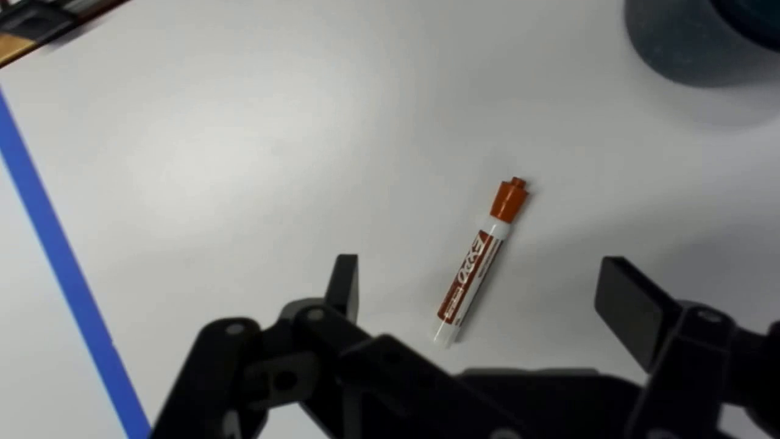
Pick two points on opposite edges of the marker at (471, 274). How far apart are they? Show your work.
Physical size ~ 12.1 cm
Edges: (437, 344), (519, 178)
Apparent size = sqrt((519 - 437)**2 + (344 - 178)**2) = 185 px
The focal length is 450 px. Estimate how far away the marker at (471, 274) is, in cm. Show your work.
Distance = focal length * physical size / apparent size = 450 * 12.1 / 185 = 29.4 cm
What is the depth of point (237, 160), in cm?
31.0
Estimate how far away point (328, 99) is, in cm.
29.7
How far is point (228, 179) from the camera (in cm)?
31.2
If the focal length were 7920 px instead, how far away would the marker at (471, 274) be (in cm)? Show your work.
Distance = focal length * physical size / apparent size = 7920 * 12.1 / 185 = 518.0 cm
